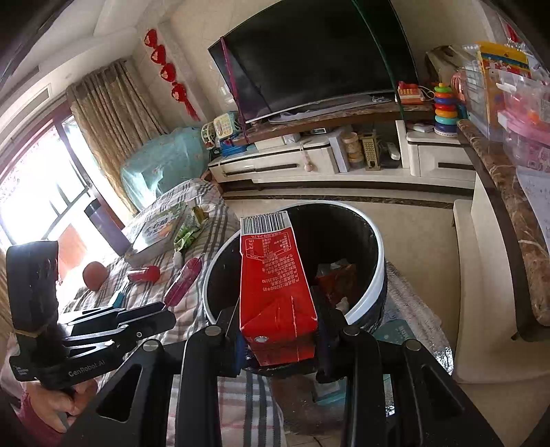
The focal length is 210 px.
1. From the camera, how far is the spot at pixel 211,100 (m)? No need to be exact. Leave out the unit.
1.59
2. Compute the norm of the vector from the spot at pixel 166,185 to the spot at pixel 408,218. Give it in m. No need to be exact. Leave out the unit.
1.71
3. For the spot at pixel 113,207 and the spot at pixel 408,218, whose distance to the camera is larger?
spot at pixel 113,207
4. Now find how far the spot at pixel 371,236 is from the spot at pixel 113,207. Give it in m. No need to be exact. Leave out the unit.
2.72
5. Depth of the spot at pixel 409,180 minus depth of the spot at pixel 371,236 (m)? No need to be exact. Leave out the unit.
0.65
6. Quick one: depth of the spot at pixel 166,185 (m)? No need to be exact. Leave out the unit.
1.55
